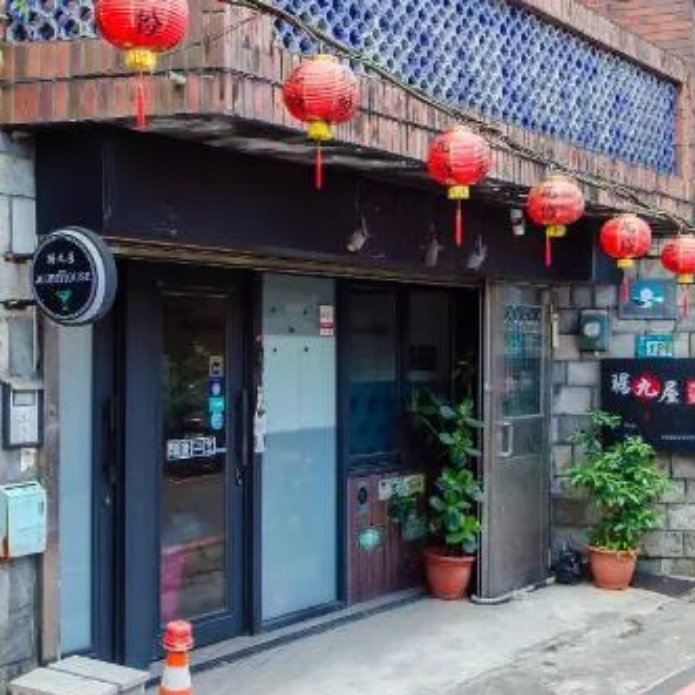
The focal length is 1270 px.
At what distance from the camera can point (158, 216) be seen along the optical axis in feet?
20.9

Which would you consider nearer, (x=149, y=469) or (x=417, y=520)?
(x=149, y=469)

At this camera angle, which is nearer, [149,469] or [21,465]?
[21,465]

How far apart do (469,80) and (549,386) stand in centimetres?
378

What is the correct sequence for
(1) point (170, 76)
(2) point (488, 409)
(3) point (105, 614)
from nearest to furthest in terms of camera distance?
(1) point (170, 76)
(3) point (105, 614)
(2) point (488, 409)

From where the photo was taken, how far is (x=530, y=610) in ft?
32.8

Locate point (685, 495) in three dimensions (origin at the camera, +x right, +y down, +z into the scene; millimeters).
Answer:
(2857, 1243, 10873)

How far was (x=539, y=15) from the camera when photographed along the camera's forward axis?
28.8ft

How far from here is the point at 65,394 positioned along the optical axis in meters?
7.12

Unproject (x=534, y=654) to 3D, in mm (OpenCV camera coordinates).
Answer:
(1274, 2082, 8799)

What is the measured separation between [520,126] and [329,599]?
3728 mm

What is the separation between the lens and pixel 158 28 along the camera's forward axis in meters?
4.85

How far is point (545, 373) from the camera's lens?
10947 millimetres

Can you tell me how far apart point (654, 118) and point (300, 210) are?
174 inches

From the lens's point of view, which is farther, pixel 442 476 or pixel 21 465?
pixel 442 476

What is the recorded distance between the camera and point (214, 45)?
5.67m

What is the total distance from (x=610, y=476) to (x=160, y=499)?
434cm

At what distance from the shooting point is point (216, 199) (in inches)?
264

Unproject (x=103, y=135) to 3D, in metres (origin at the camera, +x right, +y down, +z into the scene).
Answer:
(-1.18, -1.02, 6.06)

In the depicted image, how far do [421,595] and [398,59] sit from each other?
480 cm

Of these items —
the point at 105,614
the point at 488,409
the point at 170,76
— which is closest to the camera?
the point at 170,76

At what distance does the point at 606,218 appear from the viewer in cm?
1061

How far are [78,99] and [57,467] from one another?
76.6 inches
